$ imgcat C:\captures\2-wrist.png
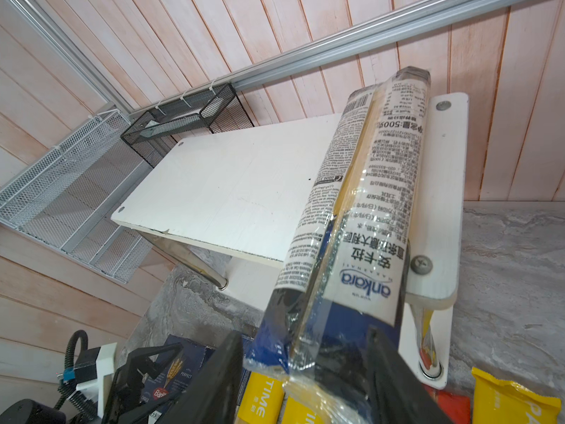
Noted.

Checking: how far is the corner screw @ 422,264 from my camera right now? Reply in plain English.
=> 5.8 inches, roughly.
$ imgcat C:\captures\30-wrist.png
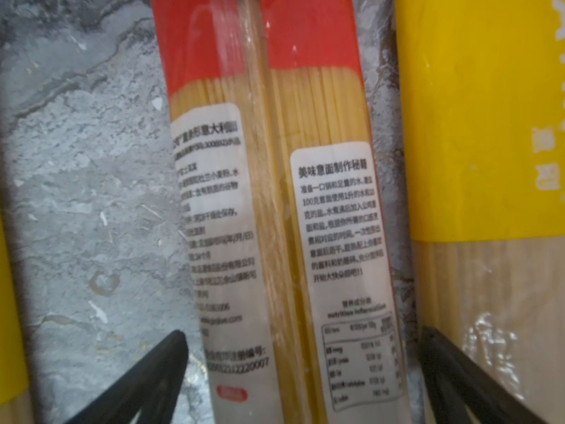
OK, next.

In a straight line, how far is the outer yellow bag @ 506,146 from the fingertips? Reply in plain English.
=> 4.2 inches away.
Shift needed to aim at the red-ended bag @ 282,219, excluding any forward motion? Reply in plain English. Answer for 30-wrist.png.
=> 0.2 inches to the left and 1.7 inches up, then it's aligned.
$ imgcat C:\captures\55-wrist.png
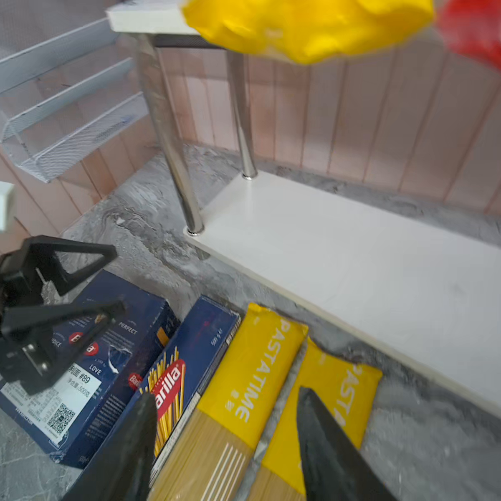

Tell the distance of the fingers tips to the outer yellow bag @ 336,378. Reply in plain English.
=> 11.3 inches away.
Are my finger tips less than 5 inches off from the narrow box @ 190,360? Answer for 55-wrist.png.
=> no
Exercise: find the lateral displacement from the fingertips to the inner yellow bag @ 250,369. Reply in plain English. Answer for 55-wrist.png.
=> Best guess: 1.5 inches to the right.
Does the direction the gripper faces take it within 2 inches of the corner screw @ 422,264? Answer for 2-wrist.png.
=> no
